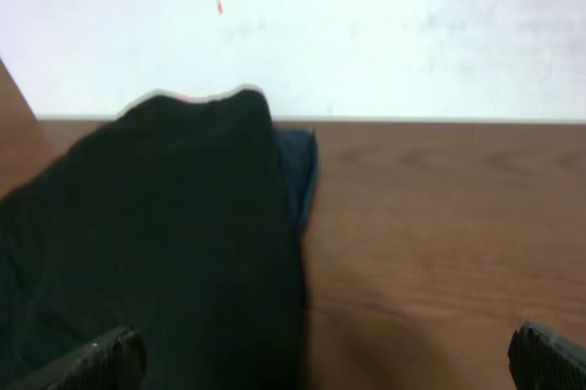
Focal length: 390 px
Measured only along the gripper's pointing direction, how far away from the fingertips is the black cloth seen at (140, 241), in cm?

20.3

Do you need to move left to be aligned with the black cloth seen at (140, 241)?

Yep.

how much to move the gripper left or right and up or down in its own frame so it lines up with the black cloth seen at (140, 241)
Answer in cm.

15.5 left, then 9.3 down

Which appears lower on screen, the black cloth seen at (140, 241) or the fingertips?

The fingertips.

